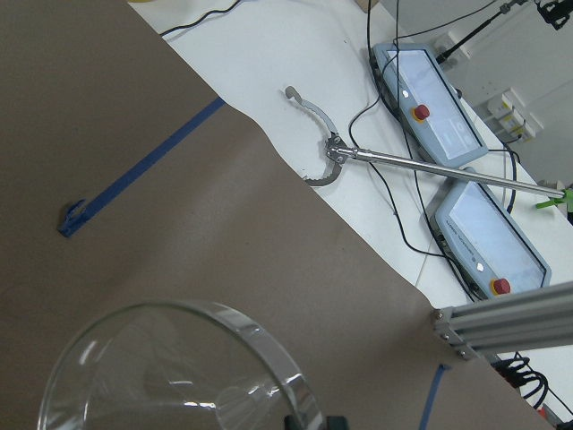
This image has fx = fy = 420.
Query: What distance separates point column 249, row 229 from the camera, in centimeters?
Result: 42.6 cm
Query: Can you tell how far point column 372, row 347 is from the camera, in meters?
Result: 0.457 m
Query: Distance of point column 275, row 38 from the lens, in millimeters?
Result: 708 mm
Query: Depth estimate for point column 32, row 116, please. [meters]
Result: 0.349 m
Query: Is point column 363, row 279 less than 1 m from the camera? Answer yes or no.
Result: yes
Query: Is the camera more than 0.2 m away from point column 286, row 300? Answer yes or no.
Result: yes
